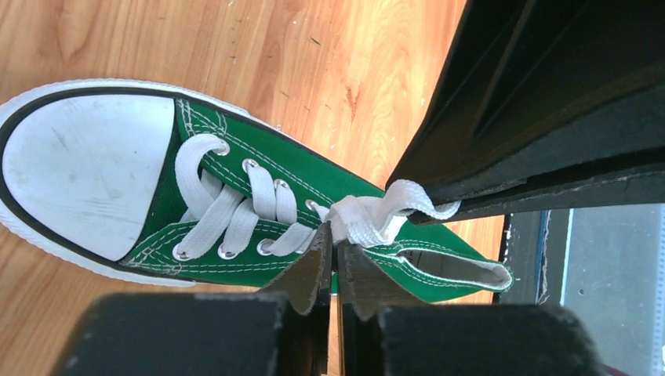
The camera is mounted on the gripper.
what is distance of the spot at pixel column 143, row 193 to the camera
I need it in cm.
Somewhere near 13.2 cm.
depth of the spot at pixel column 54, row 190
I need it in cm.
About 11.8 cm.
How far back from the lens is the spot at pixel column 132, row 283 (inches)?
Around 6.6 in.
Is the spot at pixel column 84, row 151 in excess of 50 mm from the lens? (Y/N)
Y
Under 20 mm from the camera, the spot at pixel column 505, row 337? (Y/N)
N
